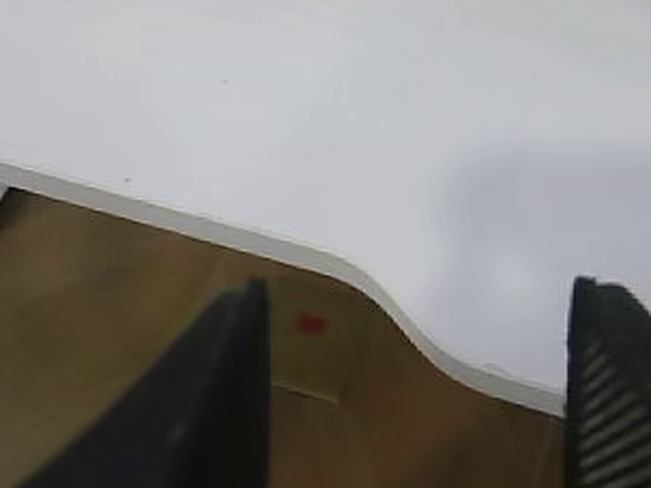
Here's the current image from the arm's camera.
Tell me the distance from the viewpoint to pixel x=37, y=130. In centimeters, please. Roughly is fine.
39 cm
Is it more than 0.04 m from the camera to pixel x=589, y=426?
yes
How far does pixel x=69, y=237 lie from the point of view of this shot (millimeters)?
1288 mm
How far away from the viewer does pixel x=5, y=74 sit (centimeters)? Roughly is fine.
41 cm
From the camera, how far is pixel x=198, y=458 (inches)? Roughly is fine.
4 in
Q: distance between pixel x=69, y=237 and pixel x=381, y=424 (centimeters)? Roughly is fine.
44 cm
